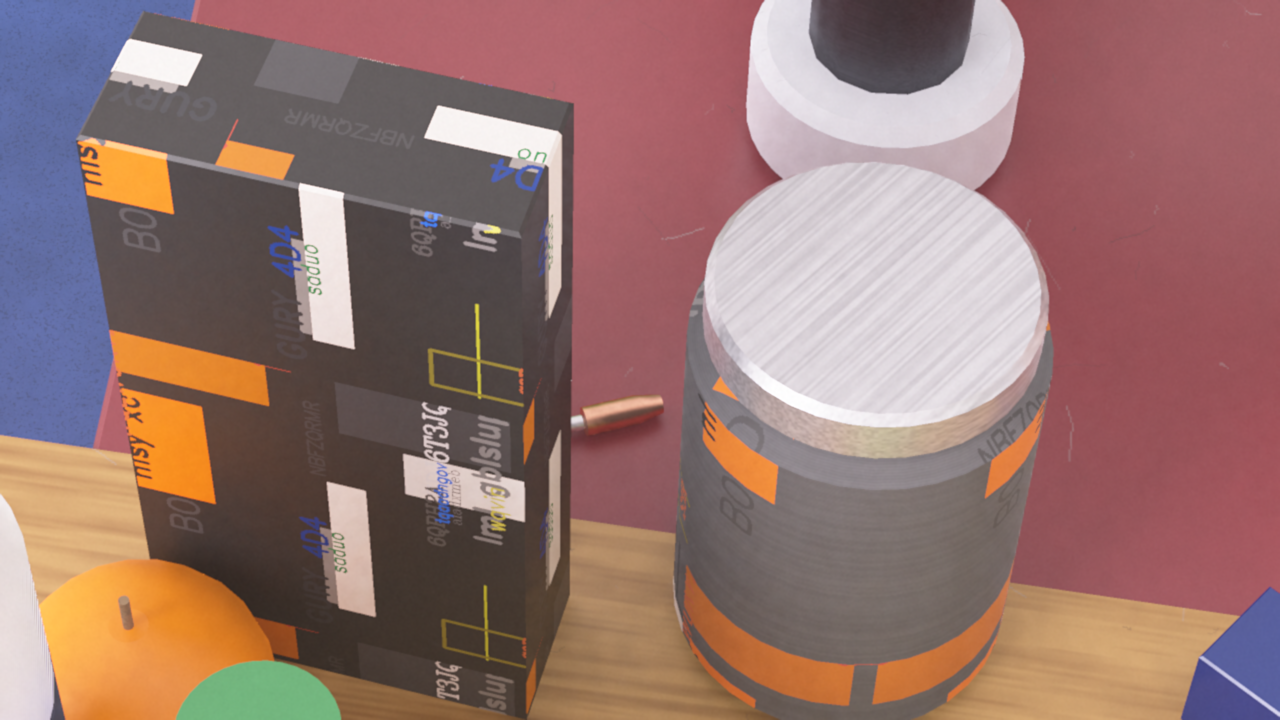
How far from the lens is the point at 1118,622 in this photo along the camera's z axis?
2.535 feet

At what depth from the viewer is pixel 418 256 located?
624 mm

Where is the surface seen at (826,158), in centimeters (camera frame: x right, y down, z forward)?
(5.0, -5.4, 83.9)

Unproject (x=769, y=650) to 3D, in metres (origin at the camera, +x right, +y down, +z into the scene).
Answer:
(0.030, 0.068, 0.726)

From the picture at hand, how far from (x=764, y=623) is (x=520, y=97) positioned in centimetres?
15.2

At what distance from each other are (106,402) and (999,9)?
26.5cm

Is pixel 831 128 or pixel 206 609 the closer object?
pixel 206 609

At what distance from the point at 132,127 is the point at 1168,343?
0.320m

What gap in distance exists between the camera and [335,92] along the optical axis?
0.633 meters

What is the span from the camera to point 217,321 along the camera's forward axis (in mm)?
659

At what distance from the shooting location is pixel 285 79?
635 millimetres

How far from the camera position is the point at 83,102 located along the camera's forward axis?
187.8 cm

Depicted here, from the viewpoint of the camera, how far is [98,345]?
1.762 metres

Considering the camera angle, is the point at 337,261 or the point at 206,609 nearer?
the point at 337,261

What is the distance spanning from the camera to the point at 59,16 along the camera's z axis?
192.3 centimetres

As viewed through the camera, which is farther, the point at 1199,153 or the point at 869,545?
the point at 1199,153

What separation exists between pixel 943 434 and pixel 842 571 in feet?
0.158

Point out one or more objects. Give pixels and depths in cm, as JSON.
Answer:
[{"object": "box", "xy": [345, 348], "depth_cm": 65.4}]
